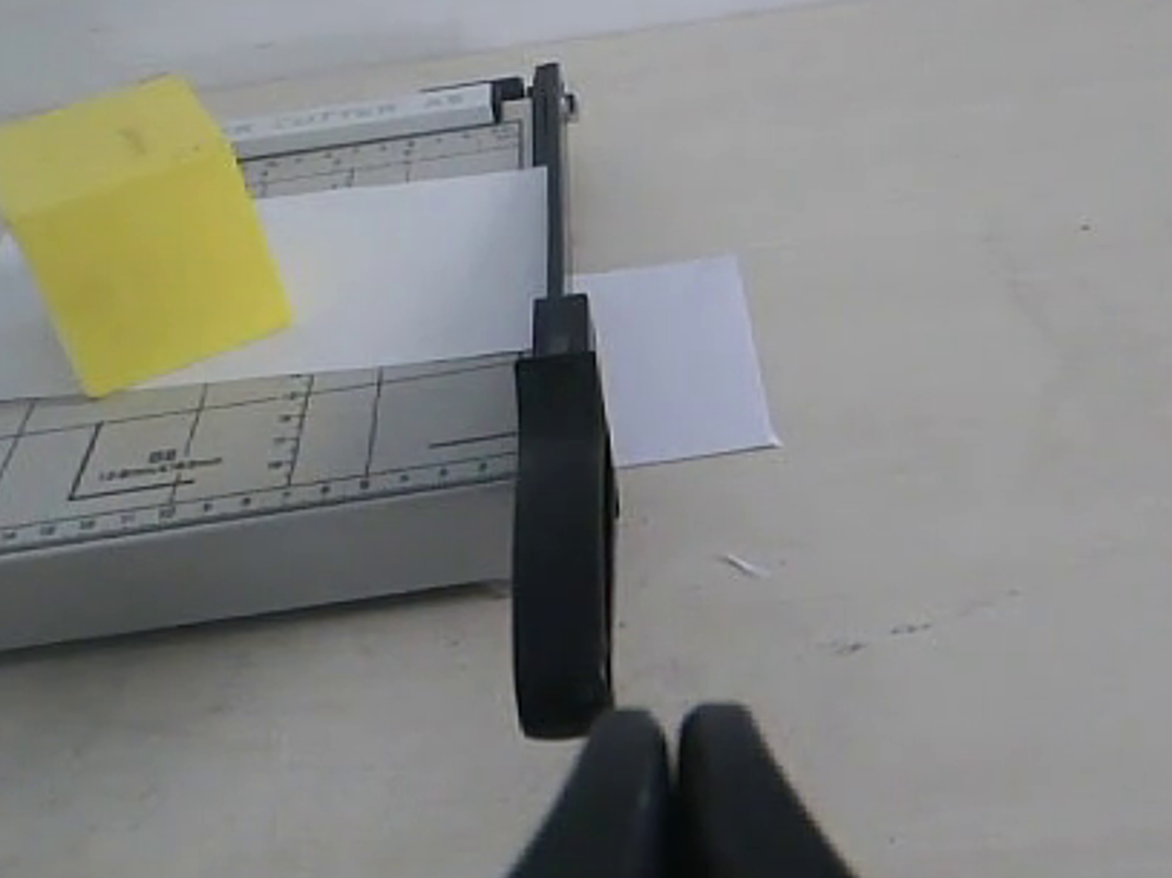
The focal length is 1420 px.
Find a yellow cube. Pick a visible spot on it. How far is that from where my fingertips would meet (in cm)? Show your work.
Where the fingertips would meet: at (670, 806), depth ≈ 12.0 cm
Yellow cube: at (122, 194), depth ≈ 38.1 cm
Forward = object depth - fingertip depth = 38.1 - 12.0 = 26.1 cm
Right of the fingertips ≈ -14.7 cm
Down from the fingertips ≈ -9.5 cm
Total distance = sqrt(forward^2 + right^2 + down^2) = sqrt(26.1^2 + (-14.7)^2 + (-9.5)^2) = 31.4 cm
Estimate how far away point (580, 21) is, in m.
0.66
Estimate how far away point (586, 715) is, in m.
0.26
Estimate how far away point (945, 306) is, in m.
0.45
